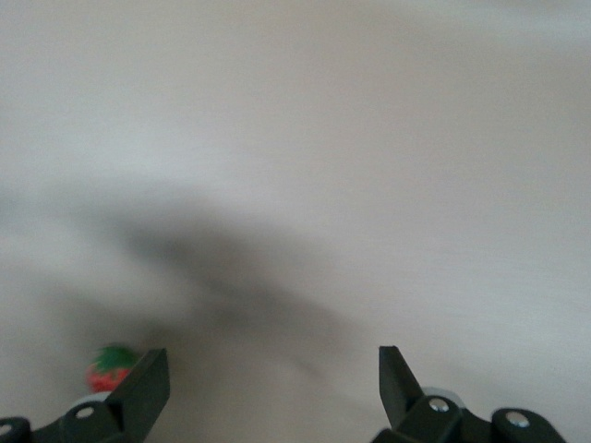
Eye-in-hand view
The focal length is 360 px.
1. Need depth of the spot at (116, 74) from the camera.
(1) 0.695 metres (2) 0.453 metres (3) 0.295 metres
3
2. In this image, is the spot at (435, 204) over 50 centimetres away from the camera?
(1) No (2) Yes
1
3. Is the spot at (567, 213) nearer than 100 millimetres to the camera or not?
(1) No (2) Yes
1
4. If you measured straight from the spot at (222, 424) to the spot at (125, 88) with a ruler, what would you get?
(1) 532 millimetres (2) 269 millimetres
2
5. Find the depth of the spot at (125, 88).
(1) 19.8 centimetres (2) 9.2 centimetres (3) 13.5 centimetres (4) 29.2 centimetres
4
